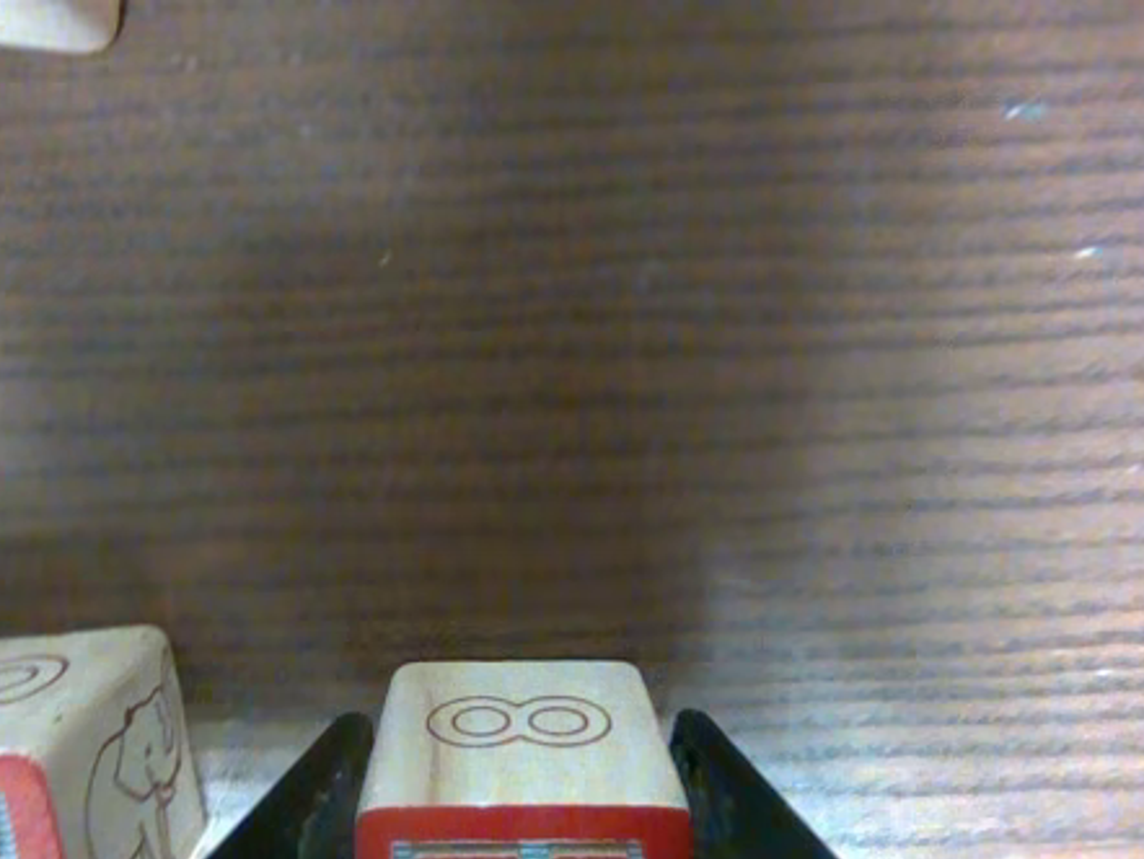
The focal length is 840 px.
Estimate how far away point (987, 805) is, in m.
0.108
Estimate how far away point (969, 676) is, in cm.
10.5
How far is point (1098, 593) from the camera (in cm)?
10.3
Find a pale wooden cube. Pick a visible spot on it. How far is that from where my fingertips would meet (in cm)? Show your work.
Where the fingertips would meet: at (499, 763), depth ≈ 9.5 cm
Pale wooden cube: at (521, 805), depth ≈ 7.2 cm
Ahead = object depth - fingertip depth = 7.2 - 9.5 = -2.3 cm
Right of the fingertips ≈ 0.2 cm
Down from the fingertips ≈ -0.5 cm
Total distance = sqrt(ahead^2 + right^2 + down^2) = sqrt((-2.3)^2 + 0.2^2 + (-0.5)^2) = 2.4 cm
